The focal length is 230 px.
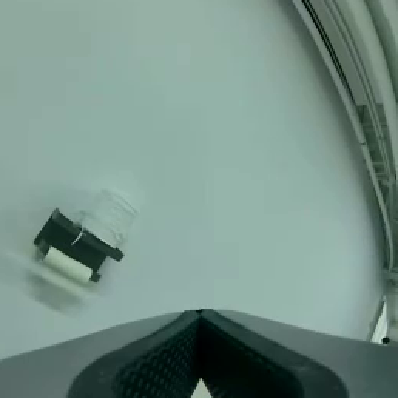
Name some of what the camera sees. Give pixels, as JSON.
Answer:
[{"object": "holder", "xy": [77, 244]}]

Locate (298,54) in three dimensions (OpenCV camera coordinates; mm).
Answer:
(514, -742, 1044)

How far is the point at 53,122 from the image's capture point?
0.449 metres

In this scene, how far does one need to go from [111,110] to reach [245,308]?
86.3cm

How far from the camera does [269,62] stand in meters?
0.890

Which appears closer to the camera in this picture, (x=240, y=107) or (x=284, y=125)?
(x=240, y=107)

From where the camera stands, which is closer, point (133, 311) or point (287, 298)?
point (133, 311)

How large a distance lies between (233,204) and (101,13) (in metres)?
0.699

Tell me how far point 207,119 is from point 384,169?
1.750 meters

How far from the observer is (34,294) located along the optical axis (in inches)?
17.38

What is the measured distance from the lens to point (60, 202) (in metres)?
0.475

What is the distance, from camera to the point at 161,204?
0.633 metres

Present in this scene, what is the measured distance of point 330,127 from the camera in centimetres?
128.4

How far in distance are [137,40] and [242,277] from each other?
85.7 cm

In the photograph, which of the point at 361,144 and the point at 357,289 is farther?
the point at 357,289

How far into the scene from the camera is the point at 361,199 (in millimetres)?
1746

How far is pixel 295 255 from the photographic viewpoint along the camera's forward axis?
1088 millimetres

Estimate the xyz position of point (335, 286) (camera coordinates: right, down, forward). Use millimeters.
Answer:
(1006, 636, 1521)
